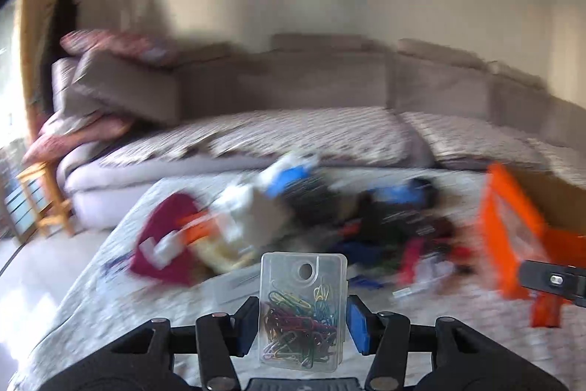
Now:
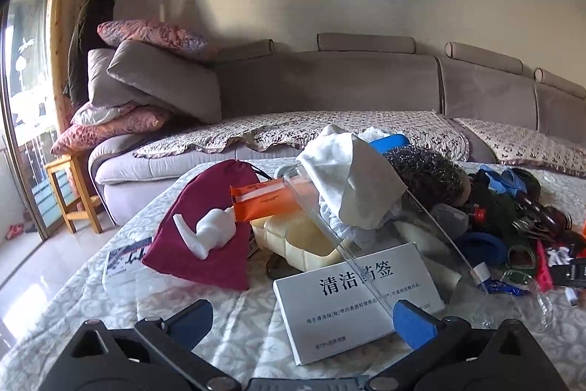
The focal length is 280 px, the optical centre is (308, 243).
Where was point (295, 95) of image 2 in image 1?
[249, 96]
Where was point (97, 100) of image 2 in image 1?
[66, 111]
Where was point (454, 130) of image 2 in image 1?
[396, 128]
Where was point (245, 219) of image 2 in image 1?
[190, 240]
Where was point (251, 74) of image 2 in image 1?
[208, 77]
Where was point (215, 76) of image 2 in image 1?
[174, 80]
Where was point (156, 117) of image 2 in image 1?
[120, 124]
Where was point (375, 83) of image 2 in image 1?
[326, 82]
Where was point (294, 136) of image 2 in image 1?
[243, 143]
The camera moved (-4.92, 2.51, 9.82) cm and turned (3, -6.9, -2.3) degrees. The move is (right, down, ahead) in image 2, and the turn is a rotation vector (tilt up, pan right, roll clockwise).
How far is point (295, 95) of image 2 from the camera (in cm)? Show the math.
In image 1: (249, 96)
Lens distortion: too large to triangulate
Depth by eye ≈ 118.6 cm
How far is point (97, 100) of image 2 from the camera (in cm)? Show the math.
In image 1: (66, 111)
Lens distortion: too large to triangulate
Depth by eye ≈ 73.5 cm
